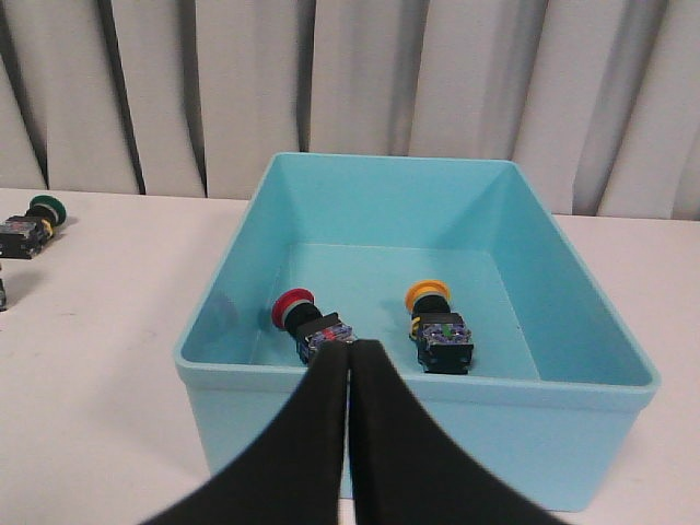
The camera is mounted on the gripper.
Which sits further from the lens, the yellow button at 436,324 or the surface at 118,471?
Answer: The yellow button at 436,324
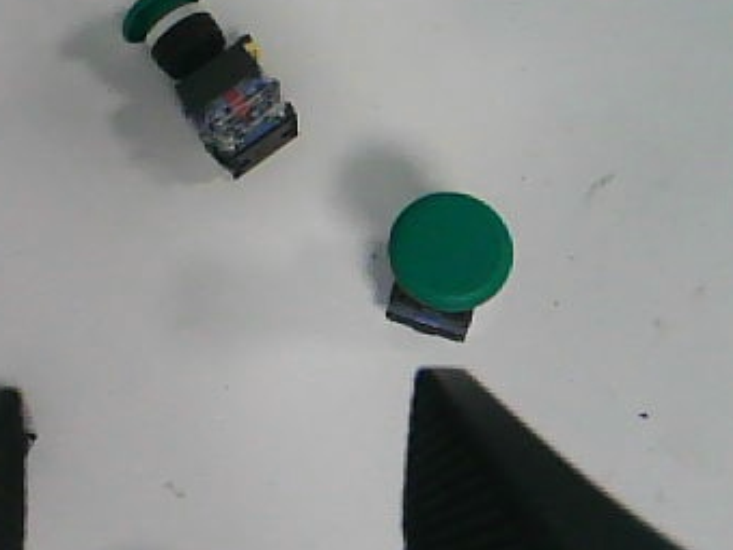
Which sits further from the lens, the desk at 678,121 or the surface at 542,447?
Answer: The desk at 678,121
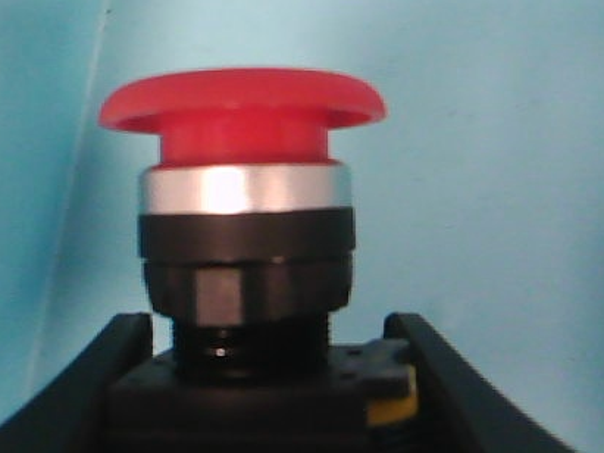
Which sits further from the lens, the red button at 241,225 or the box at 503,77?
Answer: The box
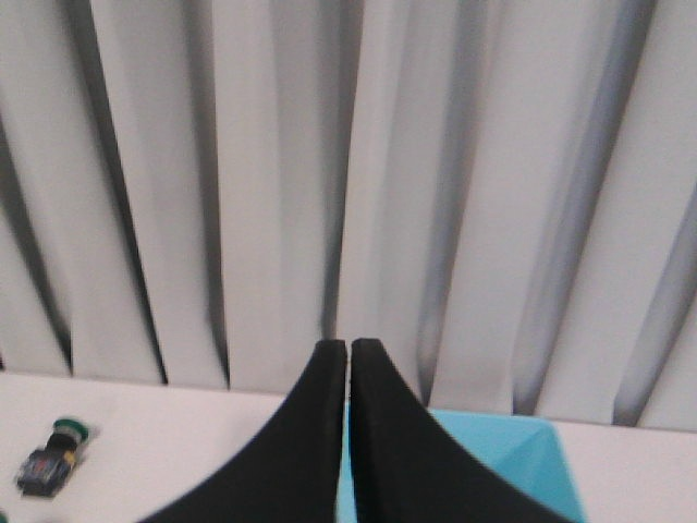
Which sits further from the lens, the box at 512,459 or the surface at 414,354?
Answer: The surface at 414,354
